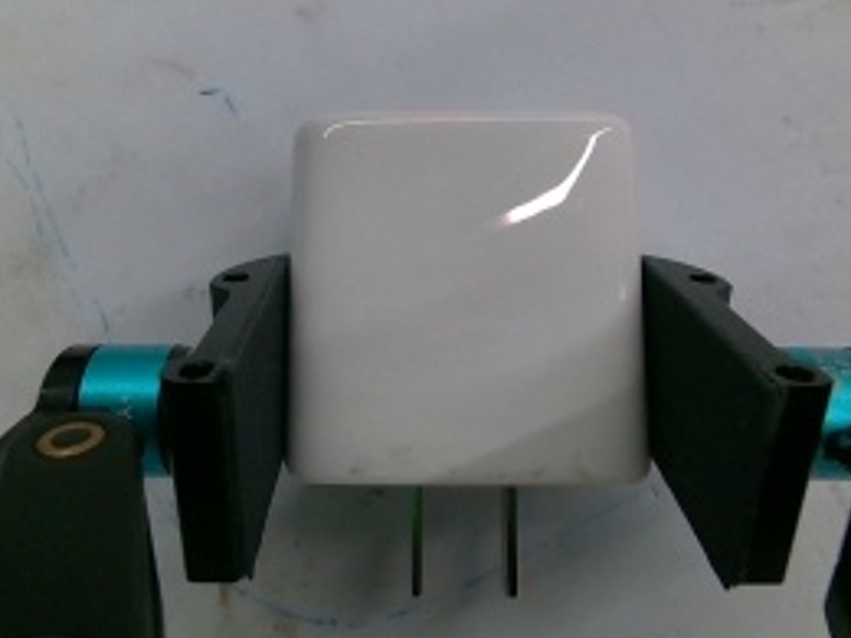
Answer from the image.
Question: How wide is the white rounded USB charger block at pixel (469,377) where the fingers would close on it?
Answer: I'd put it at 4 cm.

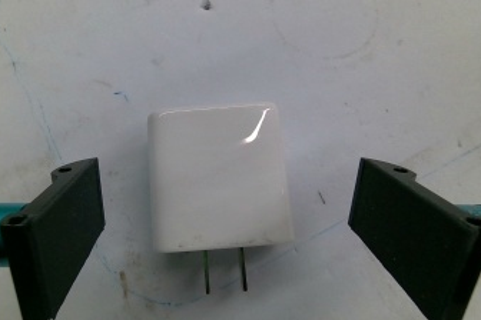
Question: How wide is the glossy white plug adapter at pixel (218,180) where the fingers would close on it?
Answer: I'd put it at 4 cm.

